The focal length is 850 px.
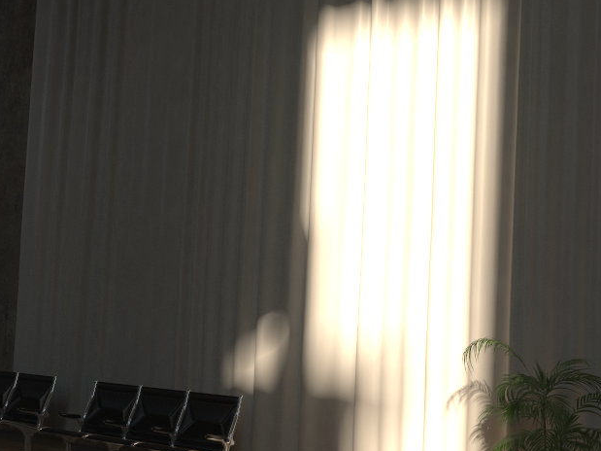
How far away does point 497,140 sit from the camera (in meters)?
7.10

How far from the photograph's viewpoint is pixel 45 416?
8.46 m

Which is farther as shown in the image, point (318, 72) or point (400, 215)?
point (318, 72)

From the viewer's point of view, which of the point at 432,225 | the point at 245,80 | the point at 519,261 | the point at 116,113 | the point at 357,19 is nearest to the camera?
the point at 519,261

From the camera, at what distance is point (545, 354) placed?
21.8ft

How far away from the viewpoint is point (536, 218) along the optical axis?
6803mm

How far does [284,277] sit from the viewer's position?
8039 millimetres

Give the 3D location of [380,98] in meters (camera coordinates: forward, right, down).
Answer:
(7.74, 0.71, -1.12)

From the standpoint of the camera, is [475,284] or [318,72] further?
[318,72]

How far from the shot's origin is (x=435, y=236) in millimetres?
7238

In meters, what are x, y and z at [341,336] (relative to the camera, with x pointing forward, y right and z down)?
(7.63, 0.37, 1.00)

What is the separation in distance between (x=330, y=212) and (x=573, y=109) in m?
2.30

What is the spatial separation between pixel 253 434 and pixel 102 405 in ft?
4.92

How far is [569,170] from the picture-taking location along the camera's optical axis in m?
6.70

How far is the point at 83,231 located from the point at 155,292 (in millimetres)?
1267

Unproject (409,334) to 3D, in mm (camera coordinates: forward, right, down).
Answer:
(7244, 928, 934)

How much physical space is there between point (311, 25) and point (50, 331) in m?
4.55

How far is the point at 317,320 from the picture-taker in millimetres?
7794

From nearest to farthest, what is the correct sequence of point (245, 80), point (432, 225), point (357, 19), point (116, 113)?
point (432, 225)
point (357, 19)
point (245, 80)
point (116, 113)

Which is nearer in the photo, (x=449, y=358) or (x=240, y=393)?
(x=449, y=358)

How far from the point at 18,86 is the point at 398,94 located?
5.50 meters

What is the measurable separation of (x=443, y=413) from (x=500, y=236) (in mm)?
1535

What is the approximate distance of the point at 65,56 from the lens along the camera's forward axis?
33.3 ft
